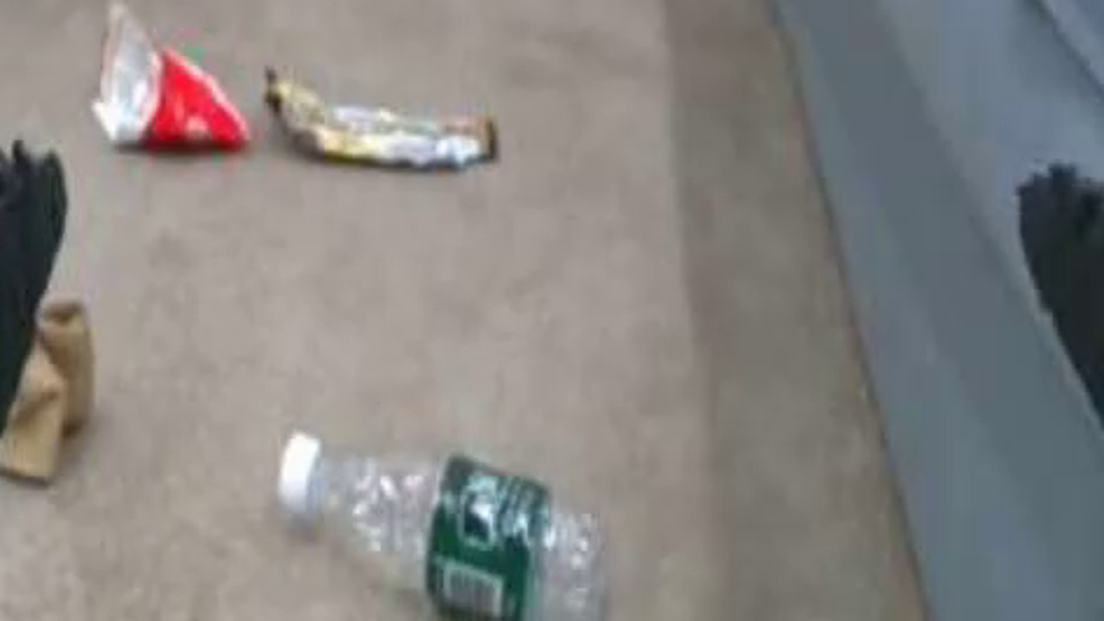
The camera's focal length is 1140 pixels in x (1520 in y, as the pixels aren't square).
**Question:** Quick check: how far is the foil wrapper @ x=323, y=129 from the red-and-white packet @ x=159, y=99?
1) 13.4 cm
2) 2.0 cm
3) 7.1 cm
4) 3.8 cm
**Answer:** 1)

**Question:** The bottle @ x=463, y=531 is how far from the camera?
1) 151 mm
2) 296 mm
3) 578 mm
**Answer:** 3)

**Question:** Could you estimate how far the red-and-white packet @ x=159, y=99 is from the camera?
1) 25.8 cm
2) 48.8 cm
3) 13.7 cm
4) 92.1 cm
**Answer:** 4)

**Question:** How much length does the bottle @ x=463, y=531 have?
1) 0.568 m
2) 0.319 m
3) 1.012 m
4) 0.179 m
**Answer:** 4)

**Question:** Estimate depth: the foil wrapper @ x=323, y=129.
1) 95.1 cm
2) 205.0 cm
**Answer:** 1)

